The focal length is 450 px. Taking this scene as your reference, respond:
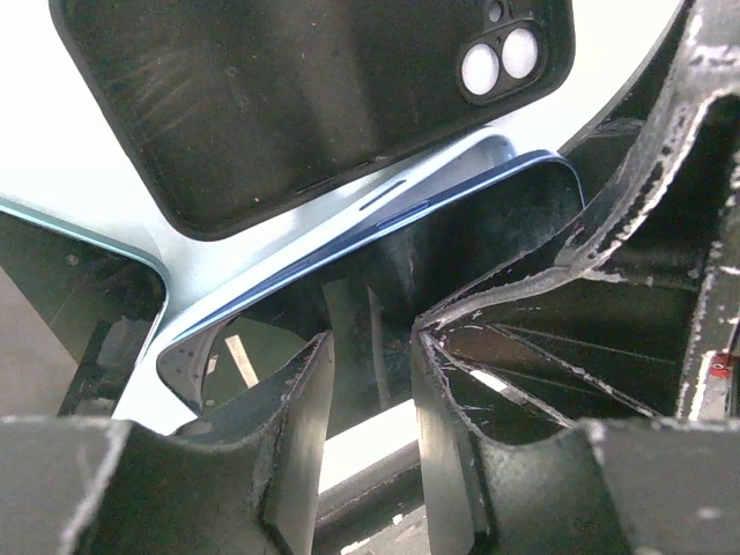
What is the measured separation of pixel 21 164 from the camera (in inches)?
4.78

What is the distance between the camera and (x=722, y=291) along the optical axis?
6.8 centimetres

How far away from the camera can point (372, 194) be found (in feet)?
0.519

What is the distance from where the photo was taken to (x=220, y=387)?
0.156 meters

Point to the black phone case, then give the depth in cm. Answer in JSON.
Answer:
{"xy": [289, 104], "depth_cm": 13.8}

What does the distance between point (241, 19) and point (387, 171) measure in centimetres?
6.4

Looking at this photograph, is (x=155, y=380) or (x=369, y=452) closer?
(x=155, y=380)

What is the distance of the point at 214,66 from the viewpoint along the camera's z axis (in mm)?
127

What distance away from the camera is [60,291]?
12.8 centimetres

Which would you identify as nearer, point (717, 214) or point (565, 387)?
point (717, 214)

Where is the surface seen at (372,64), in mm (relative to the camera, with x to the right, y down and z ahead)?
(0, -69, 144)

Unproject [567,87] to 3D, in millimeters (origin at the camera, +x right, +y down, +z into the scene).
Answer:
(76, -77, 177)

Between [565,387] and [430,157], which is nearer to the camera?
[565,387]

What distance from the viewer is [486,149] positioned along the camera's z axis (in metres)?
0.168

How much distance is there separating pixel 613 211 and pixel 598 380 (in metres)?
0.049

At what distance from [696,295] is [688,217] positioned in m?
0.015

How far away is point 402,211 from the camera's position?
153 millimetres

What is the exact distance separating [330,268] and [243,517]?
0.090 m
